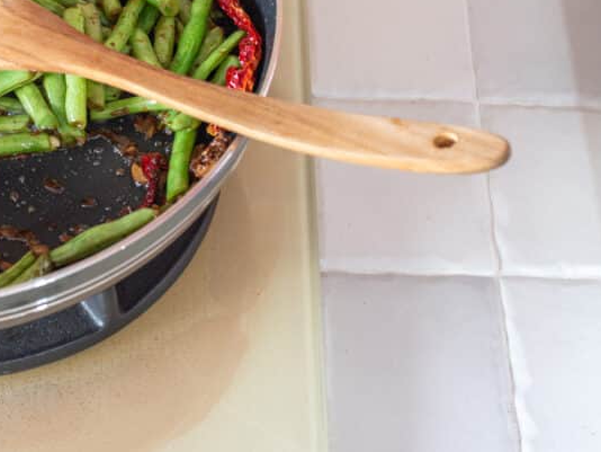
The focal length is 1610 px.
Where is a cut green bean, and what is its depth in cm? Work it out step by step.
Pixel: (99, 238)
Edges: (51, 259), (155, 211)
Size in pixels = √((155 - 51)² + (259 - 211)²) = 115 px
Physical size ≈ 4.3 cm
Depth = focal length · physical size / size in pixels = 1610 · 4.3 / 115 = 60.2 cm
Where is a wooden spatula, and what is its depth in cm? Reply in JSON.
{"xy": [59, 49], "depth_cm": 59.8}
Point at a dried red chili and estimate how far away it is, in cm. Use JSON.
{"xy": [243, 24], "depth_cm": 64.5}
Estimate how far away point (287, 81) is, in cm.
66.9
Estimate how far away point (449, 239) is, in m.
0.657
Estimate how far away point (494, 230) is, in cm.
65.9
